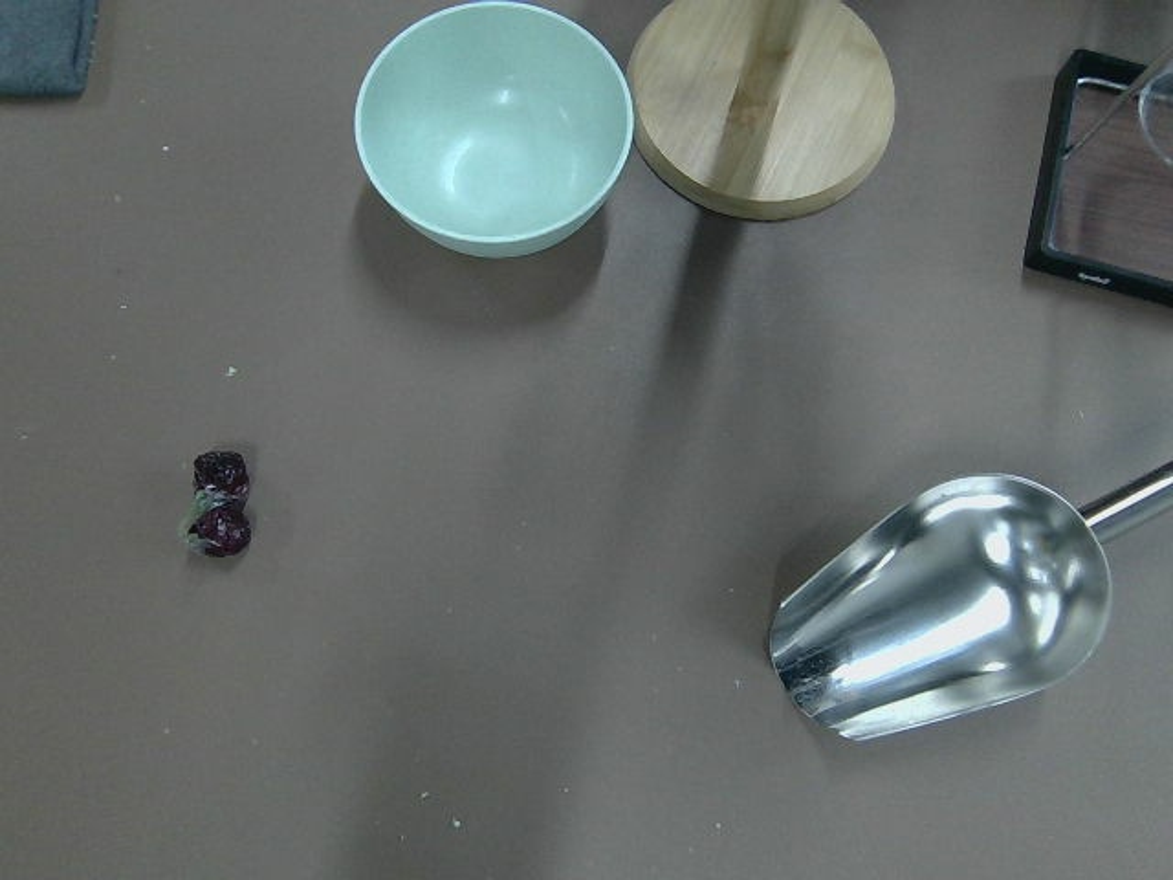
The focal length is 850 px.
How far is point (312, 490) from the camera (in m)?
0.417
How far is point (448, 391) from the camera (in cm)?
43.1
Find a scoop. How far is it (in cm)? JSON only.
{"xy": [972, 600], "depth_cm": 37.9}
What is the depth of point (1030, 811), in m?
0.381
